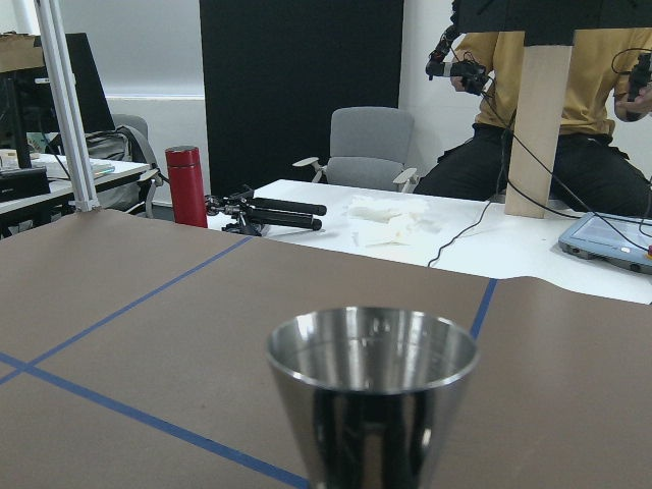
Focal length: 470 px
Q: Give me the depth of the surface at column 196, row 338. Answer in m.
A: approx. 0.528 m
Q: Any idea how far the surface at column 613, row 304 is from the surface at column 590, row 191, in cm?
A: approx. 84.7 cm
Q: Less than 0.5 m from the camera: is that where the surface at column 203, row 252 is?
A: no
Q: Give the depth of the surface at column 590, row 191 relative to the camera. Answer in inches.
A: approx. 51.2 in
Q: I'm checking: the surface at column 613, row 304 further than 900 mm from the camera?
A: no
